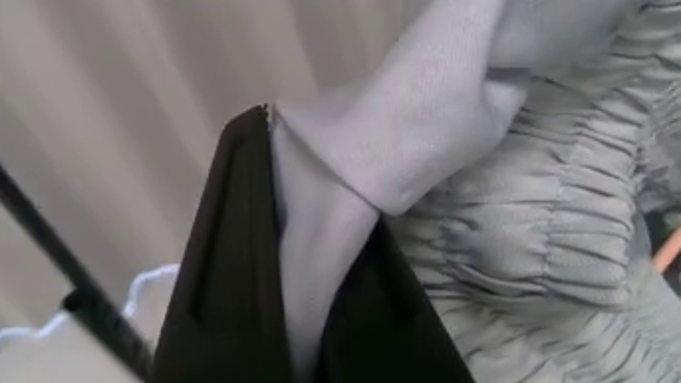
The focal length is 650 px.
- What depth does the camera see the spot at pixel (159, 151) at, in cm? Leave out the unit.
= 127.6
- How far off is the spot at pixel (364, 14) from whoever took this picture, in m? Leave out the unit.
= 1.251
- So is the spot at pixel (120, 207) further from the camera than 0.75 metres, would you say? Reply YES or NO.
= YES
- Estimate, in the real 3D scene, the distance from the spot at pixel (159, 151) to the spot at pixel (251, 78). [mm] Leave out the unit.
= 241
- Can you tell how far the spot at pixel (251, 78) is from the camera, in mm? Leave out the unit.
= 1247
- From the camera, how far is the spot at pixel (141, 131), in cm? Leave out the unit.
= 122.3
